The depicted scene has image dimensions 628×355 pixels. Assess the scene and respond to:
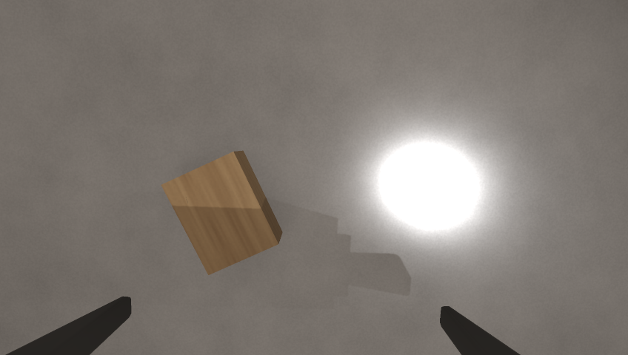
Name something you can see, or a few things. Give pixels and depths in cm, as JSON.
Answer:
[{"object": "block", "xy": [224, 211], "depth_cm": 9.9}]

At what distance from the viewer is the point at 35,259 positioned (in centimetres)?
11.5

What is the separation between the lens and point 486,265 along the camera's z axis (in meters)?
0.117

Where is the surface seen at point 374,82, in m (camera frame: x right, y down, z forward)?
(0.023, -0.036, 0.108)

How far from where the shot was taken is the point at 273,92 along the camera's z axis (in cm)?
10.8

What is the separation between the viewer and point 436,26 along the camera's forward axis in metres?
0.106

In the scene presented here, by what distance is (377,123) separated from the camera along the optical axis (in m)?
0.110

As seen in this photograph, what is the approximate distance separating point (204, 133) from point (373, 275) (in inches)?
3.49

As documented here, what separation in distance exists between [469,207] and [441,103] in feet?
0.141

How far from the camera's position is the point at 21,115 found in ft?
0.356

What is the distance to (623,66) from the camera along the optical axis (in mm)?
108

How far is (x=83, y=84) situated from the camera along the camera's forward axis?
107 millimetres

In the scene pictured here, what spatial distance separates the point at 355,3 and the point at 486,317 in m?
0.137

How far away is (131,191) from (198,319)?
6.0 centimetres

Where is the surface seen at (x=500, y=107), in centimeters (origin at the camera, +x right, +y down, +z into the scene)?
(7.2, -2.7, 10.9)
